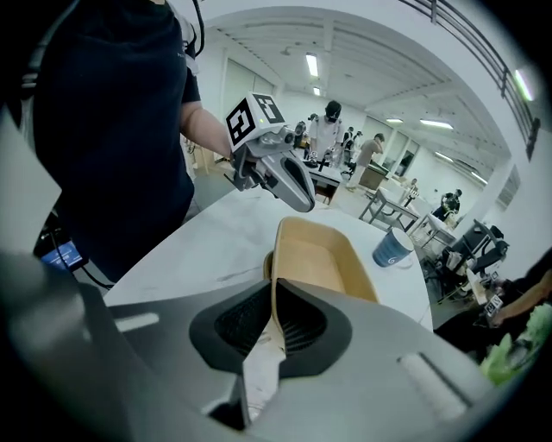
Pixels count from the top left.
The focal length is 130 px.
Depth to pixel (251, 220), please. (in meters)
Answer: approx. 0.337 m
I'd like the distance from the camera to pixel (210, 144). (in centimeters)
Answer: approx. 28.4 cm
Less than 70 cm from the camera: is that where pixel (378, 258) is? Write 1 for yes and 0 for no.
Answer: 1
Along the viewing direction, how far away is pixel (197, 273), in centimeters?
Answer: approx. 20.9 cm
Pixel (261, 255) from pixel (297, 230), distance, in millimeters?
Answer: approx. 110 mm
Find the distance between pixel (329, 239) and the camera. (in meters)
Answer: approx. 0.207 m
